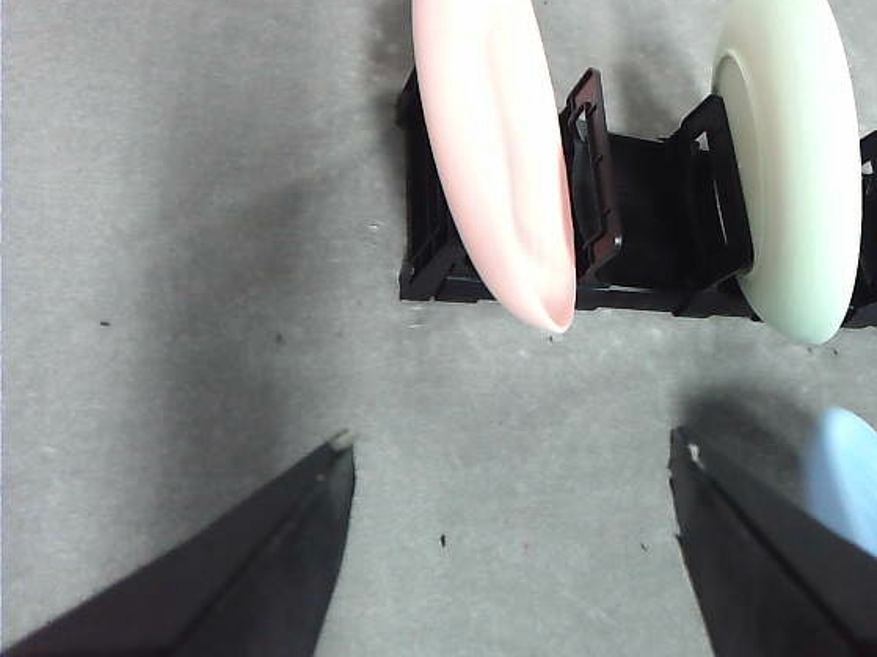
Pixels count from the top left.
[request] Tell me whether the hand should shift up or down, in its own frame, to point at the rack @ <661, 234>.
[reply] To aim directly at the rack @ <661, 234>, the end effector must shift, in its own frame, down.
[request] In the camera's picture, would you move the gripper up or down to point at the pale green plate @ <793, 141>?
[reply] Nudge it up.
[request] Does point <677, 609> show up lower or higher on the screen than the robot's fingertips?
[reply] Point <677, 609> is lower in the photo.
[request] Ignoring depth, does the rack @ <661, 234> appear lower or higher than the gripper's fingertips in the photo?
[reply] The rack @ <661, 234> is higher in the photo.
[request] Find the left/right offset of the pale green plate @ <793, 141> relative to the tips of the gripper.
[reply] About 117 mm right, I think.
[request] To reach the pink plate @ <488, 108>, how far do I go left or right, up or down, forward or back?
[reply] Go 10 mm left, 41 mm up and 143 mm forward.
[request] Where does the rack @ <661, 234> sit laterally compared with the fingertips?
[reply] Roughly 90 mm right.
